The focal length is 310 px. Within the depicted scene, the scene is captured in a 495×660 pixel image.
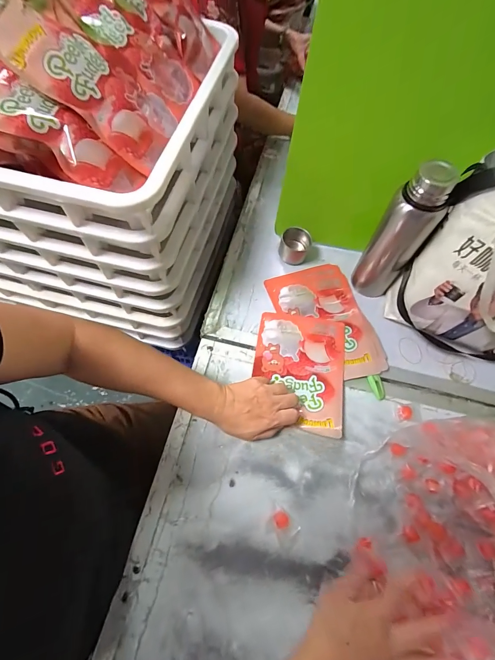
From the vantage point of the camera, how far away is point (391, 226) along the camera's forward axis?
1.589ft

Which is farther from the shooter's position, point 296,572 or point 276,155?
point 276,155

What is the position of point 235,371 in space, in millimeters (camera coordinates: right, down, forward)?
(-21, 74, 546)

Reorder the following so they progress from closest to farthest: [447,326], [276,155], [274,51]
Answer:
[447,326], [276,155], [274,51]

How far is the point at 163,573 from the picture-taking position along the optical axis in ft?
1.337

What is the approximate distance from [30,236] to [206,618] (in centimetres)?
59.1

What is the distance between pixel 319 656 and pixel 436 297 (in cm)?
49.5

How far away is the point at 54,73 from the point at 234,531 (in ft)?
2.080

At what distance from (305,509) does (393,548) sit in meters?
0.130

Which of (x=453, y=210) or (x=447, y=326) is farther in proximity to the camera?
(x=447, y=326)

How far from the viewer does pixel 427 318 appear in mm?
540

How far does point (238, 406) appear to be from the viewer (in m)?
0.452

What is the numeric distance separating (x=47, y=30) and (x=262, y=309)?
473mm

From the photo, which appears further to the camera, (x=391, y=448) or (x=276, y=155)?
(x=276, y=155)

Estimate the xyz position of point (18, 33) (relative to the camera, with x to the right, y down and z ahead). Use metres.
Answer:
(-0.259, -0.335, 0.348)

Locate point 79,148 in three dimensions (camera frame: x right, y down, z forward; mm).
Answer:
(-211, -228, 386)

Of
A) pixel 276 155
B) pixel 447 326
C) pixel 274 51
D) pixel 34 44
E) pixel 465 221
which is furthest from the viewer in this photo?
pixel 274 51

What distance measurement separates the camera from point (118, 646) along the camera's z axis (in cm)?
37.0

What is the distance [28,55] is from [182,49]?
243mm

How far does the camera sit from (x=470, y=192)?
416mm

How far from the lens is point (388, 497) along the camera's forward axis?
46.2 centimetres

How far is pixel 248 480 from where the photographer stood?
466mm

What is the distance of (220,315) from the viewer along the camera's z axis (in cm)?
59.0
